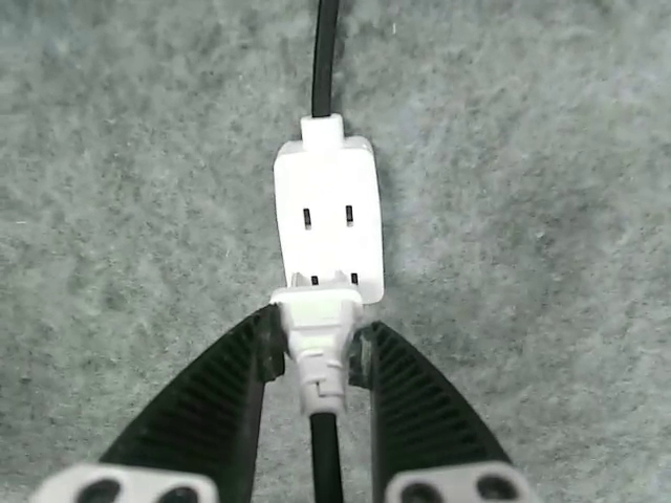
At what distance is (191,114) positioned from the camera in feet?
0.464

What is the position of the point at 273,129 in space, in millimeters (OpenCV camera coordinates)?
(-22, -37, 143)

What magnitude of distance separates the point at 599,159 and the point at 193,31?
125 millimetres

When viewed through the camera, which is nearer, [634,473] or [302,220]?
[302,220]

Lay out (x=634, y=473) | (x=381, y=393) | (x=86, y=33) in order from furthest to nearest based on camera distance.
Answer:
(x=634, y=473), (x=86, y=33), (x=381, y=393)

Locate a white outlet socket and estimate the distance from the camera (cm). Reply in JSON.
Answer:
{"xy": [328, 215], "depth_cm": 13.3}

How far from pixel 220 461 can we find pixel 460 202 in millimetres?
105

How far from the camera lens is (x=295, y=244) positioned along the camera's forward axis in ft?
0.433

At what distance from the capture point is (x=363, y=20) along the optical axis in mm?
130

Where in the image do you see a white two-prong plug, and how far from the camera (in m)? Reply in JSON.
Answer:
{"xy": [317, 346], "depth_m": 0.120}

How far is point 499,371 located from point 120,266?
0.144 metres

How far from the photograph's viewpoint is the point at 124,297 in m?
0.169

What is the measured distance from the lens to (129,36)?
13.2 centimetres

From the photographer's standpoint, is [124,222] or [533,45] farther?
[124,222]

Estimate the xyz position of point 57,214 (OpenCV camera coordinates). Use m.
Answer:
(-0.094, -0.012, 0.156)

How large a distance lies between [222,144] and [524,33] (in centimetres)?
9.2

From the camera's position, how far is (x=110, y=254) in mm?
162

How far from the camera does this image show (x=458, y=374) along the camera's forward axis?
0.183m

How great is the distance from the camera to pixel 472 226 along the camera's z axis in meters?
0.156
